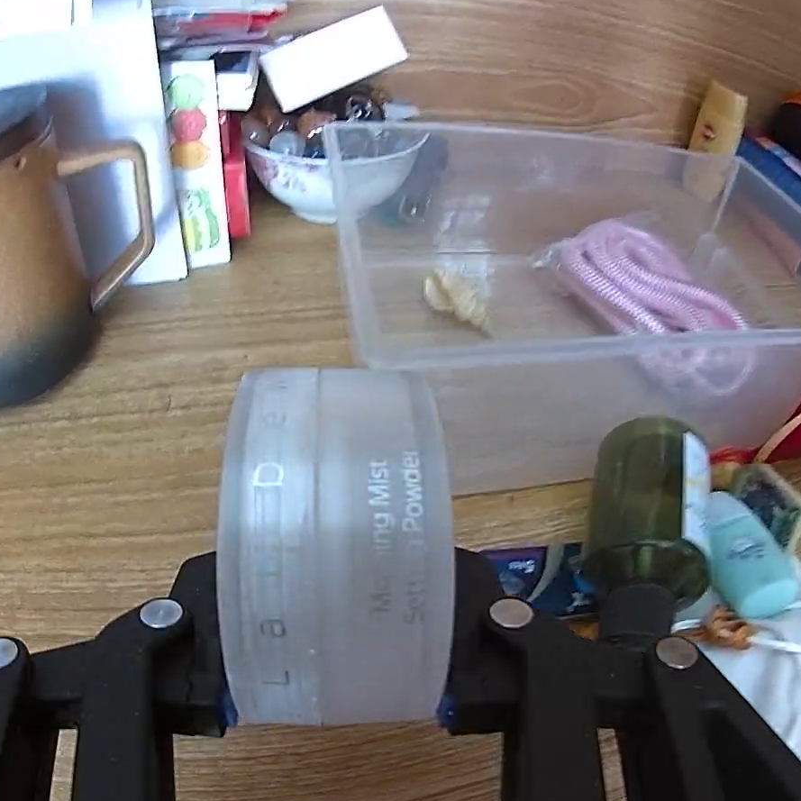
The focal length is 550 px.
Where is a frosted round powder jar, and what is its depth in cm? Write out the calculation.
Position in the image: (335, 553)
Endpoints: (216, 546), (453, 546)
Span in the image = 453 - 216 = 237 px
Physical span: about 3.3 cm
Distance = focal length * physical span / span in the image = 550 * 3.3 / 237 = 7.7 cm
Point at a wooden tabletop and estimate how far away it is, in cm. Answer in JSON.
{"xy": [24, 526], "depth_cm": 17.0}
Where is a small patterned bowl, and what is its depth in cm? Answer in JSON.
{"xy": [295, 184], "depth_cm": 27.7}
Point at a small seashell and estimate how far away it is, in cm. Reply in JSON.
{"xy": [457, 301], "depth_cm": 24.2}
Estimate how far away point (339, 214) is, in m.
0.178
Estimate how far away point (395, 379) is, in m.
0.095
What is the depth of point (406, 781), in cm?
11.9
